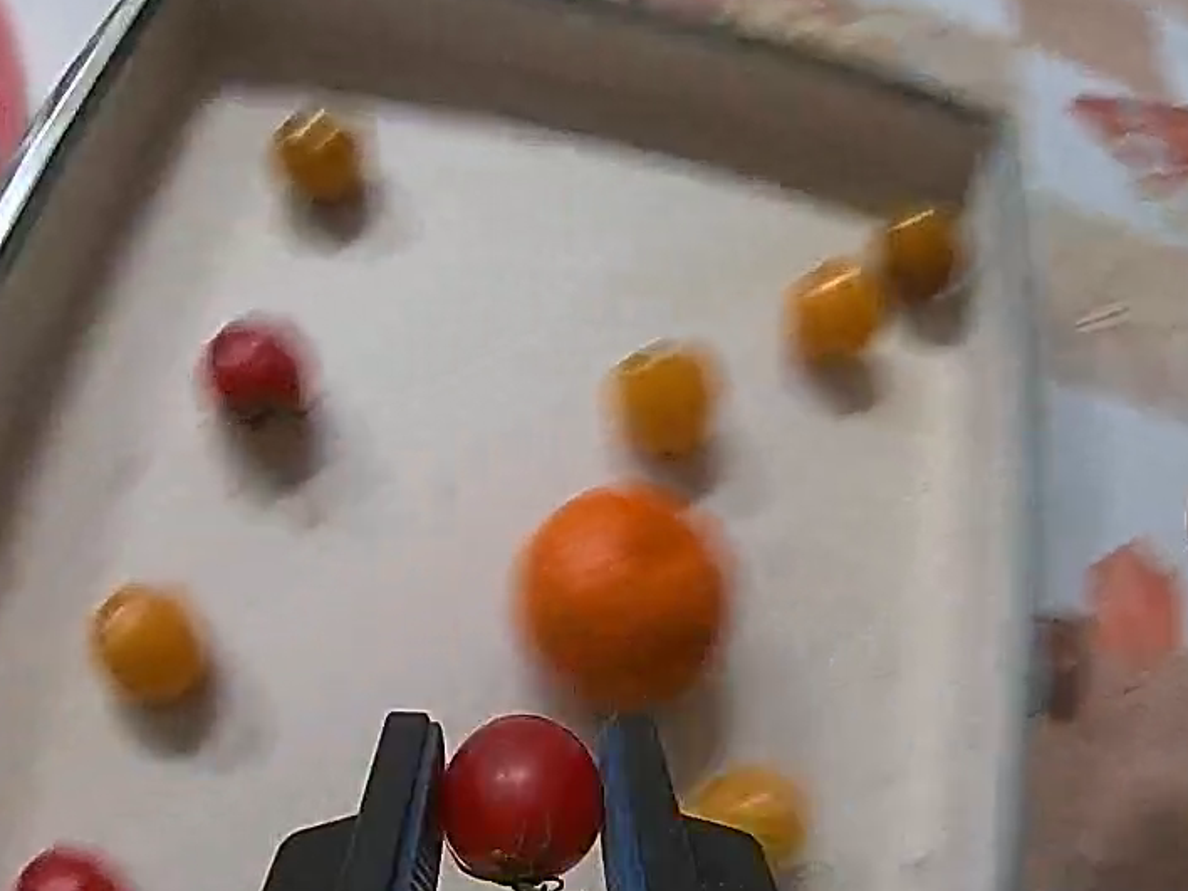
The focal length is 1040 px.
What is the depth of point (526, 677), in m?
0.192
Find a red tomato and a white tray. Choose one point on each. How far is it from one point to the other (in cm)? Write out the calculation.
Red tomato: at (515, 796), depth ≈ 10.6 cm
White tray: at (599, 182), depth ≈ 24.1 cm
Gap in the image plane ≈ 10.6 cm
Depth gap = 24.1 - 10.6 = 13.5 cm
Total distance = sqrt(gap in the image plane^2 + depth gap^2) = sqrt(10.6^2 + 13.5^2) = 17.2 cm
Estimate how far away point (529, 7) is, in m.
0.230
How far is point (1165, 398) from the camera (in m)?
0.239
